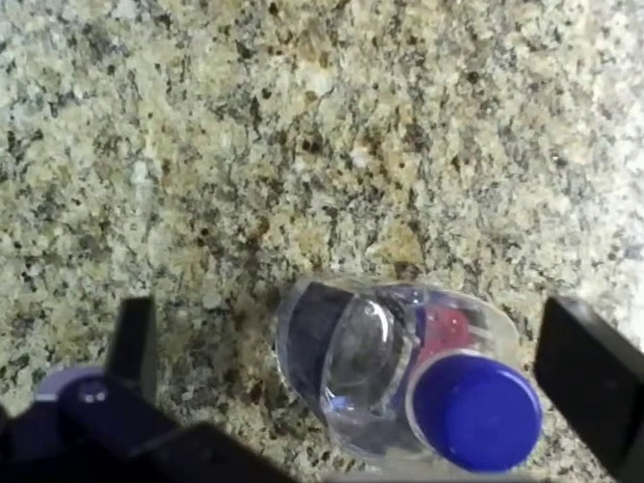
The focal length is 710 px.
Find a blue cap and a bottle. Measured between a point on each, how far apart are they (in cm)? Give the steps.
Blue cap: at (474, 407), depth ~ 18.8 cm
Bottle: at (397, 351), depth ~ 22.4 cm
Gap across the image ~ 1.5 cm
Depth gap = 22.4 - 18.8 = 3.6 cm
Total distance = sqrt(gap across the image**2 + depth gap**2) = sqrt(1.5**2 + 3.6**2) = 3.9 cm
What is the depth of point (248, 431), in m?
0.363
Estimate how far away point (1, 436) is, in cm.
10.8
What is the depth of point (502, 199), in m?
0.369
